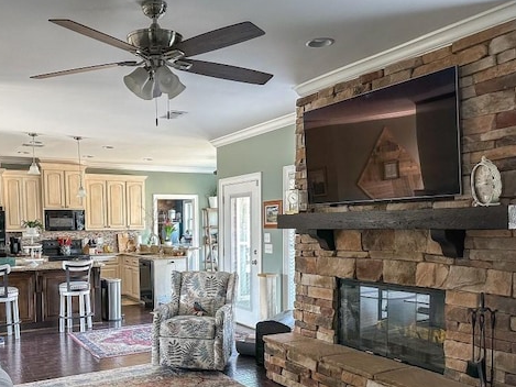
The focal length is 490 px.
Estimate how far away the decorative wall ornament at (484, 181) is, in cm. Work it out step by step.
Edge pixels: (485, 156), (485, 206)
Actual span ≈ 30.5 cm
Apparent span = 206 - 156 = 50 px
Depth = focal length · actual span / apparent span = 490 · 30.5 / 50 = 298.9 cm
